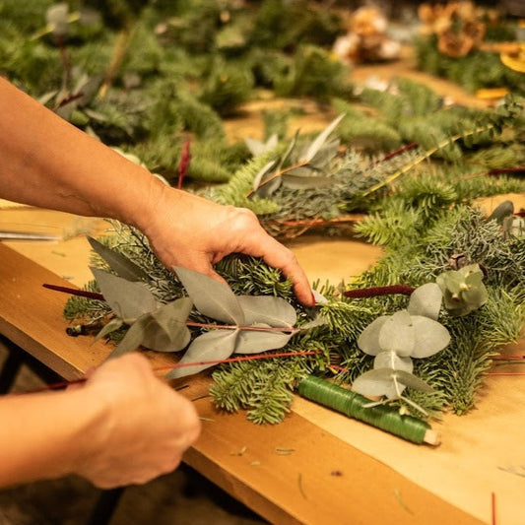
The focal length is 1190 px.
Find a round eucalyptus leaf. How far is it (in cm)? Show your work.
Location: (267, 310)
Edges: (239, 304), (296, 316)
Apparent span = sqrt((296 - 239)^2 + (316 - 304)^2) = 58 px
Real span: about 5.8 cm
Distance from the camera = focal length * real span / apparent span = 1190 * 5.8 / 58 = 119.0 cm
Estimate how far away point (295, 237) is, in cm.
147.6
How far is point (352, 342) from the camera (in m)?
1.189
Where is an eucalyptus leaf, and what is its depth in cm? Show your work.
Location: (206, 352)
Edges: (166, 378), (238, 330)
Apparent span = sqrt((238 - 166)^2 + (378 - 330)^2) = 87 px
Real span: about 8.4 cm
Distance from the camera = focal length * real span / apparent span = 1190 * 8.4 / 87 = 114.9 cm
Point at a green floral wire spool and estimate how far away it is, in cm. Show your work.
Location: (365, 412)
Edges: (299, 383), (439, 440)
Apparent span = sqrt((439 - 299)^2 + (440 - 383)^2) = 151 px
Real span: about 14.2 cm
Distance from the camera = focal length * real span / apparent span = 1190 * 14.2 / 151 = 111.9 cm
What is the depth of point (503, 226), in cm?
125.7
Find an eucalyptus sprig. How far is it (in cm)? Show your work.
Location: (174, 316)
Edges: (103, 296), (318, 324)
Apparent span = sqrt((318 - 103)^2 + (324 - 296)^2) = 217 px
Real span: about 20.9 cm
Distance from the camera = focal length * real span / apparent span = 1190 * 20.9 / 217 = 114.6 cm
